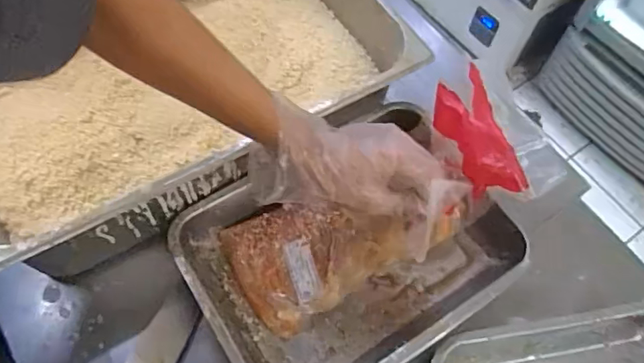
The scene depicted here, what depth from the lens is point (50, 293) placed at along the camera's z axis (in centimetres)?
61.0

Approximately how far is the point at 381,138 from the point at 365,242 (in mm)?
133

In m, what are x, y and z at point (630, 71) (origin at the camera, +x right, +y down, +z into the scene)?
(0.953, -0.340, 1.617)

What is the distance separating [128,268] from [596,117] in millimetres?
1678

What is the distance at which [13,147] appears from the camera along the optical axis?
637mm

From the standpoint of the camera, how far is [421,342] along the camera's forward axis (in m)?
0.543

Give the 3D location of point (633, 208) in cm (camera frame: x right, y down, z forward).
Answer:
(106.4, 9.3, 178.9)

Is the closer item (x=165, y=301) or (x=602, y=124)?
(x=165, y=301)

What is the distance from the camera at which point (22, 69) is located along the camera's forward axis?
1.113ft

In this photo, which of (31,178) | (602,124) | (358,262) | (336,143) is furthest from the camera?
(602,124)

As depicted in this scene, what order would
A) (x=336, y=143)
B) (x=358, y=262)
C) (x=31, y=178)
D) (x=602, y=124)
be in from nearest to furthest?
1. (x=336, y=143)
2. (x=358, y=262)
3. (x=31, y=178)
4. (x=602, y=124)

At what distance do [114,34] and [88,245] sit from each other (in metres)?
0.302

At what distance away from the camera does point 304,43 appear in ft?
2.398

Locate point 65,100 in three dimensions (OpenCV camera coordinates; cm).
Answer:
(-33.1, -10.5, 67.8)

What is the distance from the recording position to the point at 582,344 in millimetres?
610

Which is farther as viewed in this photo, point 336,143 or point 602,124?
point 602,124

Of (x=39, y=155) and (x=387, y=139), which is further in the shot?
(x=39, y=155)

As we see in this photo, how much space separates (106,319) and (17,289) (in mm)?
108

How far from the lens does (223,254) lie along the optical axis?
2.056 ft

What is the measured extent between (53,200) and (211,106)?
301 mm

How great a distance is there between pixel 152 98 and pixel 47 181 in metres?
0.175

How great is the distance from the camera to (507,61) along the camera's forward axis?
195.4 cm

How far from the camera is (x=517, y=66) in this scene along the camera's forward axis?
6.355ft
